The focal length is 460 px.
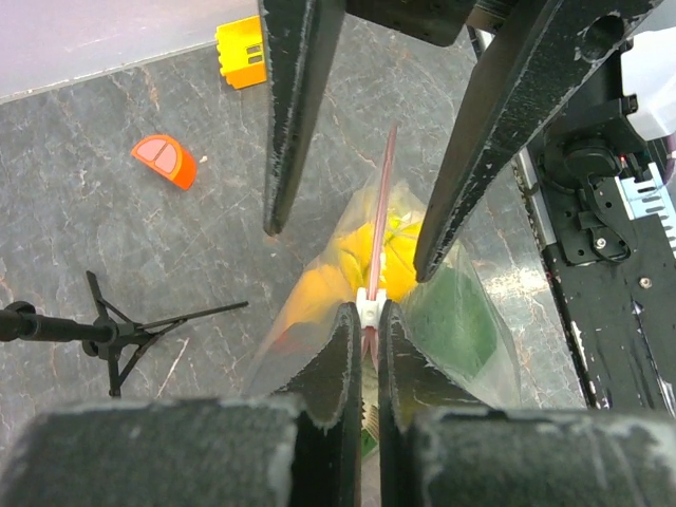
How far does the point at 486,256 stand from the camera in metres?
0.445

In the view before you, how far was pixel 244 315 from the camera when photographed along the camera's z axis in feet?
1.577

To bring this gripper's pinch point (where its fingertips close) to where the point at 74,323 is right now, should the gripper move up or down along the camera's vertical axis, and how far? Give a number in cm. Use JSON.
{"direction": "down", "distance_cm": 3.7}

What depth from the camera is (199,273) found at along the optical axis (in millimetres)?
501

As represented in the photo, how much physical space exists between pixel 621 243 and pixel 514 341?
0.139 metres

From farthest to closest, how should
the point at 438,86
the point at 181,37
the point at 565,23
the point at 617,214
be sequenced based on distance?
the point at 181,37 → the point at 438,86 → the point at 617,214 → the point at 565,23

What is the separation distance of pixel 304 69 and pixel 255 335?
0.395 metres

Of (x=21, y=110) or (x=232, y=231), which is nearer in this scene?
(x=232, y=231)

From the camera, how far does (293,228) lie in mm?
493

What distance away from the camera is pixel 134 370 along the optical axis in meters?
0.491

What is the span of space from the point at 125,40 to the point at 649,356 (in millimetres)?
692

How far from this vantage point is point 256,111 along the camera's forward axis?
53.5cm

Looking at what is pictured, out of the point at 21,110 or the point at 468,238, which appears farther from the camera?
the point at 21,110

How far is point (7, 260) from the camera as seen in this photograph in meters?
0.551

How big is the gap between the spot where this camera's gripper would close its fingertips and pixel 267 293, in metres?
0.343

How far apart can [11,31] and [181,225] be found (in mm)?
309

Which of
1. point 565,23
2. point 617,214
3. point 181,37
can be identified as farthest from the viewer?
point 181,37

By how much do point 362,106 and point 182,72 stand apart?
0.753ft

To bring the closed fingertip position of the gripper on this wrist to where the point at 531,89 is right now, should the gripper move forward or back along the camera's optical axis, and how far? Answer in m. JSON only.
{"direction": "back", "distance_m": 0.049}

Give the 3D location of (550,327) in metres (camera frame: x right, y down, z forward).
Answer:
(0.203, 0.071, 0.418)

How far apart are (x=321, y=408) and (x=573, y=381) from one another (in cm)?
41.0

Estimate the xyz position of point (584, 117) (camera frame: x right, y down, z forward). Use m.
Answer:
(0.183, -0.101, 0.323)

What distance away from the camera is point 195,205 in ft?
1.710

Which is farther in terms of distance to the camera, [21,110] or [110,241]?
[21,110]

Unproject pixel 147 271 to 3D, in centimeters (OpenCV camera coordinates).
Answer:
(-20.6, 2.0, 51.3)

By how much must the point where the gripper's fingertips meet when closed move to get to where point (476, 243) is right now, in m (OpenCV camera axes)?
(0.129, -0.029, 0.302)

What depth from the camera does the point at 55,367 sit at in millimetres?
508
